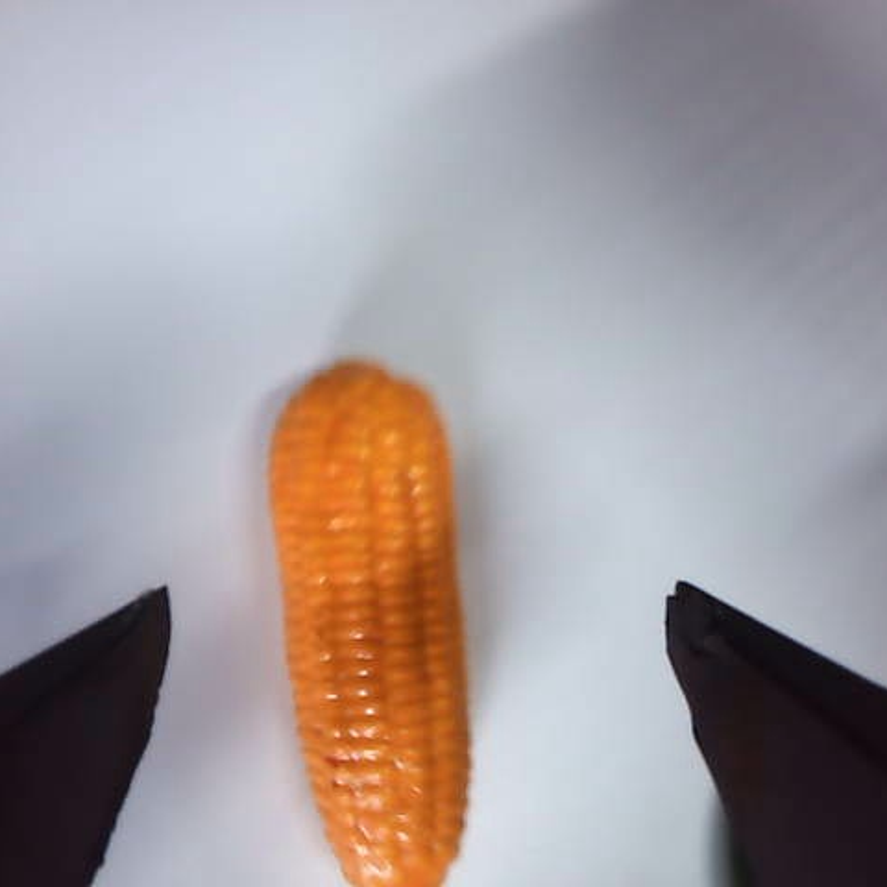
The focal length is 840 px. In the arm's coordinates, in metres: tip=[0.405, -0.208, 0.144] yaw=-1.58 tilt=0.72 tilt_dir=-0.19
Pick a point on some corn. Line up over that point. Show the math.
Corn: at (368, 612)
Spot straight below the gripper: (379, 657)
Error right in the image ≈ -0.002 m
Error up in the image ≈ 0.010 m
Image right, in the arm's axes = (cos(yaw), sin(yaw)) = (cos(-1.58), sin(-1.58)) = (-0.009, -1.000)
Image up, in the arm's axes = (-sin(yaw), cos(yaw)) = (1.000, -0.009)
Move = error right · image right + error up · image up = -0.002 · (-0.009, -1.000) + 0.010 · (1.000, -0.009) = (0.010, 0.002) m
New position = tip + move = (0.405, -0.208) + (0.010, 0.002) = (0.415, -0.206) m
Length of the move = √(0.010² + 0.002²) = 0.010 m
Already lined up (within 0.02 m)? 0.010 < 0.02, so yes
